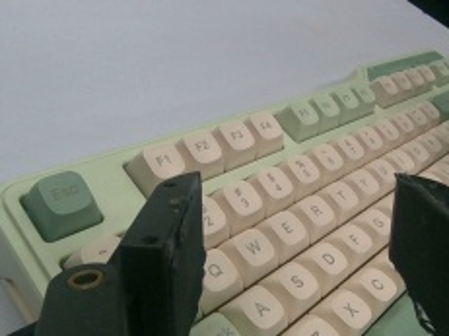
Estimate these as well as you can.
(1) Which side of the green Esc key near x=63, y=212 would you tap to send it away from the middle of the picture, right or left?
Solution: right
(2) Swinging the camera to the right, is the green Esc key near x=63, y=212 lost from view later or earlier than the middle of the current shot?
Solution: earlier
